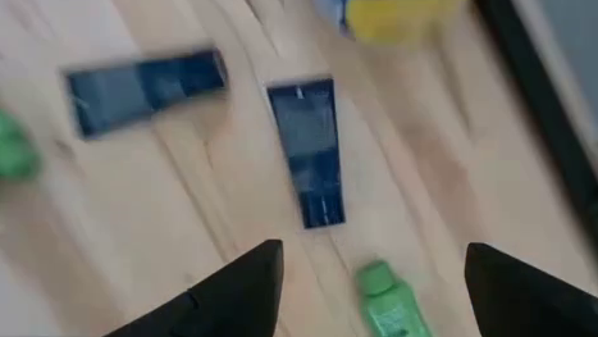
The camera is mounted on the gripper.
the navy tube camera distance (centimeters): 27.3
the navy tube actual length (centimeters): 10.1
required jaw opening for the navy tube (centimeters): 3.5
